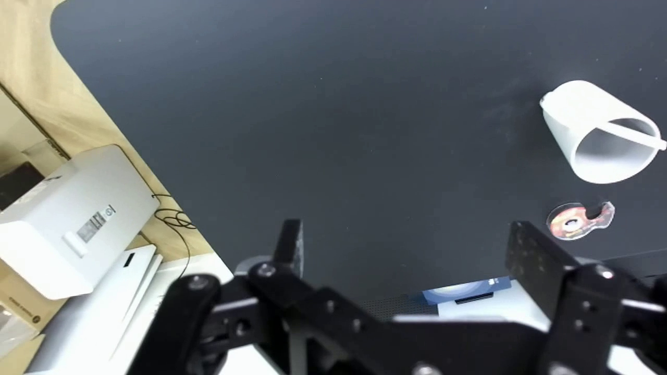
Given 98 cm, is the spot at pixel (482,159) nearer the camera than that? Yes
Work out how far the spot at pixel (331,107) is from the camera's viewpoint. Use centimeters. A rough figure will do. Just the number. 57
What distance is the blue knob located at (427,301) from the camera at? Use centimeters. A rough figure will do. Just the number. No blue knob visible
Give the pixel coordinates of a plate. Plate not found
